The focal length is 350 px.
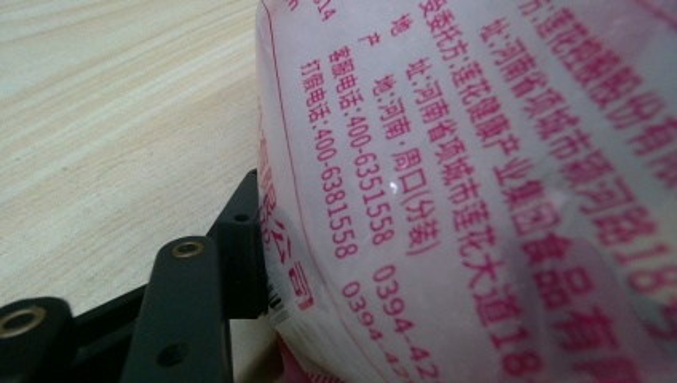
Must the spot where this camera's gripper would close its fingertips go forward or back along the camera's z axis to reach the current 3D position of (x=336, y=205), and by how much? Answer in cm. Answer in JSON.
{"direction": "back", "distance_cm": 4.5}

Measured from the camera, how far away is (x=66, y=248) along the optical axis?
3.85 inches

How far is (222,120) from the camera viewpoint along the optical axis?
12.9 cm

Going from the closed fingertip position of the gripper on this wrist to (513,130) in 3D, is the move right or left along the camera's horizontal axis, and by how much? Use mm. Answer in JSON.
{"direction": "right", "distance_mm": 17}

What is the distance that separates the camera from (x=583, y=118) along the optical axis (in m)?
0.048

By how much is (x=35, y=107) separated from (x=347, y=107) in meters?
0.117

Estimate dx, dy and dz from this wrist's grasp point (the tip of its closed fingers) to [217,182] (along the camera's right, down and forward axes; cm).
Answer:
(-5.0, -0.5, 0.5)

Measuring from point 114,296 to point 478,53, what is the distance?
0.105 metres

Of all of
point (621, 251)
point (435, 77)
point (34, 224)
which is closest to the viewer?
point (621, 251)

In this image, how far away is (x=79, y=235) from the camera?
100mm

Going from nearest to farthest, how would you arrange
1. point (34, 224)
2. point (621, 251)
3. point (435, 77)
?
point (621, 251) < point (435, 77) < point (34, 224)

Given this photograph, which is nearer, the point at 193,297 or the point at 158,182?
the point at 193,297

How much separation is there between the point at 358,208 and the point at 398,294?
1.6cm

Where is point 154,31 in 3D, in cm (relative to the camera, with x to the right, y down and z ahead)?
(-7.9, -6.9, 14.7)

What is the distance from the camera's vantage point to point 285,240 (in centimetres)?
7.5

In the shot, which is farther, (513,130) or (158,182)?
(158,182)

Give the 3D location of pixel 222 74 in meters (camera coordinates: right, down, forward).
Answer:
(-0.047, -0.048, 0.141)

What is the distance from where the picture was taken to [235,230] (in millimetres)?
81

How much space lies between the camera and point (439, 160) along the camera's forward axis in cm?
5.8

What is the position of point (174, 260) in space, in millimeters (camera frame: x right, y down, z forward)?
(-33, 14, 69)

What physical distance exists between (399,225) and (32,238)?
105 mm

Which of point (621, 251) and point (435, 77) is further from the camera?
point (435, 77)

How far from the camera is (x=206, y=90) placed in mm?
135

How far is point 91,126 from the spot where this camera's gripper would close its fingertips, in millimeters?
98

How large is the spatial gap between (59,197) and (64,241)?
0.015 m

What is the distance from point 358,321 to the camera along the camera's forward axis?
61 mm

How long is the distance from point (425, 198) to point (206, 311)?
4.0 centimetres
